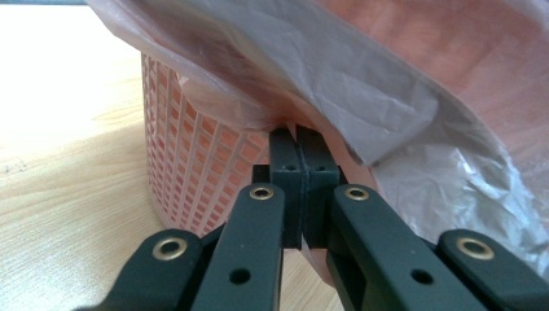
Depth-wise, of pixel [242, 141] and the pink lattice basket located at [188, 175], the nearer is pixel [242, 141].
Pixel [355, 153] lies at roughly 0.115 meters from the camera.
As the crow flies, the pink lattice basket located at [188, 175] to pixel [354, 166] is 0.112 meters.
